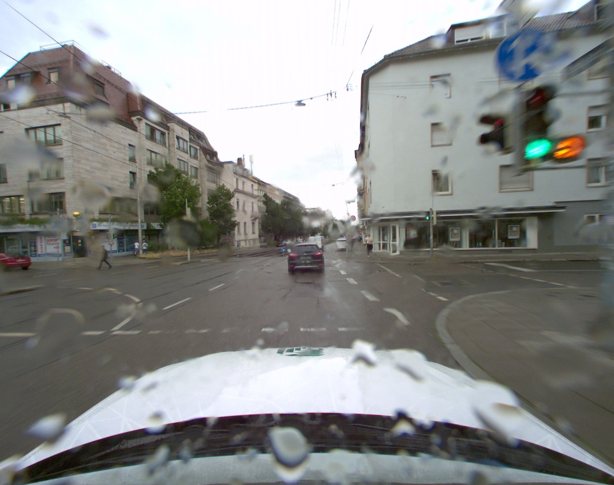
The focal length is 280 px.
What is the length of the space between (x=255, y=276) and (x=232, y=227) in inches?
1289

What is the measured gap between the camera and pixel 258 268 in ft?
54.2

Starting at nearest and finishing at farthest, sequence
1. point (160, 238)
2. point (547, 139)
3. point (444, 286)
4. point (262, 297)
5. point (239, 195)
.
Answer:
point (547, 139) < point (262, 297) < point (444, 286) < point (160, 238) < point (239, 195)

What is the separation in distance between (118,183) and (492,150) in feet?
117

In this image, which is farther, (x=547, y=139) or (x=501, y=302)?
(x=501, y=302)

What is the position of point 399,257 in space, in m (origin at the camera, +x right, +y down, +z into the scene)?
(6.23, 0.97, 19.63)

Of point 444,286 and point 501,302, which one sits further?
point 444,286

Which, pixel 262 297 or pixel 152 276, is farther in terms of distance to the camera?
pixel 152 276

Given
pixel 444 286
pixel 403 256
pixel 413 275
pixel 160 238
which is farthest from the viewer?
pixel 160 238

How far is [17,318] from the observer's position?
19.5 feet

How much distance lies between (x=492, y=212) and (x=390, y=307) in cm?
1516

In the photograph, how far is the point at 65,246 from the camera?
26.5 metres

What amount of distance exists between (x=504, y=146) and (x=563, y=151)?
0.64m

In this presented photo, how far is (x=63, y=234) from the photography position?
23.3 metres

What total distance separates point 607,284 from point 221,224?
141 feet

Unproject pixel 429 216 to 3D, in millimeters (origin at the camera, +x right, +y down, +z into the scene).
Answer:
(7277, -1578, 17330)

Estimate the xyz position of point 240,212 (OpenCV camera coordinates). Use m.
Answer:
(-12.75, -5.55, 53.40)

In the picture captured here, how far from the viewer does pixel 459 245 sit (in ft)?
71.9

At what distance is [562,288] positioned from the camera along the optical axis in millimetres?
8002

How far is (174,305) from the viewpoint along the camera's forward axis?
278 inches

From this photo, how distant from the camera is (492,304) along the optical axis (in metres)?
6.18

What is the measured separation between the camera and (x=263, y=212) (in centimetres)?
7757

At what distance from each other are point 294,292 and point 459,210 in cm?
1477
